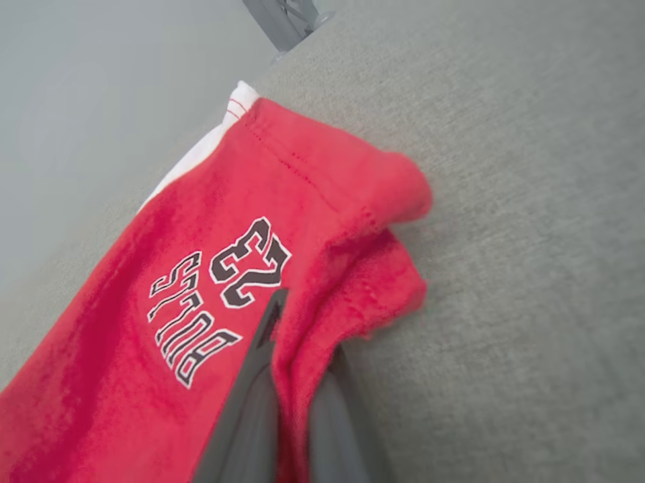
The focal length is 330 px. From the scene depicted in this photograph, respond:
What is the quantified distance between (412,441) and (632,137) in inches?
3.47

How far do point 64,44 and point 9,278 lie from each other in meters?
0.621

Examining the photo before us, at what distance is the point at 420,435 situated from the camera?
7.5 cm

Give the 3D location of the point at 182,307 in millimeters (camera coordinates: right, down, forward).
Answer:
(-55, 26, 123)

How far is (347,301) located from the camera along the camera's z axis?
0.286 ft

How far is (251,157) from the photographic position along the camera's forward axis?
0.151 metres

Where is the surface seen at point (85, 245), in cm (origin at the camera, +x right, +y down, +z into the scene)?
(-20.2, 0.2, 26.4)

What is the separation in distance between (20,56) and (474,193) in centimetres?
56.9

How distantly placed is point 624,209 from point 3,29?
0.594 metres

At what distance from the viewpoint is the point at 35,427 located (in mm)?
117

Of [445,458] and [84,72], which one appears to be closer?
[445,458]

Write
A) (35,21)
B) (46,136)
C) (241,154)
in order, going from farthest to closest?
(46,136), (35,21), (241,154)

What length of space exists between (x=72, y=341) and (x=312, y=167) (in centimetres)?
12.4

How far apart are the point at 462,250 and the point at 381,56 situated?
4.10 inches

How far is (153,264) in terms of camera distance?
14.4 centimetres

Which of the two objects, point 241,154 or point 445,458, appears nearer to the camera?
point 445,458

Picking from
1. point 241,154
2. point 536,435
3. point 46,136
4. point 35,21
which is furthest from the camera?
point 46,136

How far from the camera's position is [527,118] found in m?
0.100

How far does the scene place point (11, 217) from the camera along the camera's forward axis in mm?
580

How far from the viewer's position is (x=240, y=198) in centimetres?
14.2

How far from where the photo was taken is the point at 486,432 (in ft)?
0.229

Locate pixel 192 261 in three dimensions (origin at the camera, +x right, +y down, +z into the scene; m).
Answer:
(-0.055, 0.008, 0.135)

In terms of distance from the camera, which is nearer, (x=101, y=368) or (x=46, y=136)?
(x=101, y=368)
